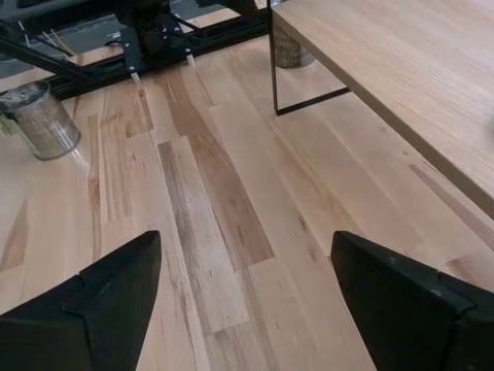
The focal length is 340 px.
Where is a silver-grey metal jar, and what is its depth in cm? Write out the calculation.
Position in the image: (28, 104)
Edges: (17, 88), (61, 155)
Span in pixels = sqrt((61 - 17)**2 + (155 - 88)**2) = 80 px
Actual span ~ 11.2 cm
Distance from the camera = focal length * actual span / span in pixels = 340 * 11.2 / 80 = 47.6 cm
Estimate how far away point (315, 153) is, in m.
0.419
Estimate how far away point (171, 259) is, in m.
0.356
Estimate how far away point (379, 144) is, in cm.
40.8
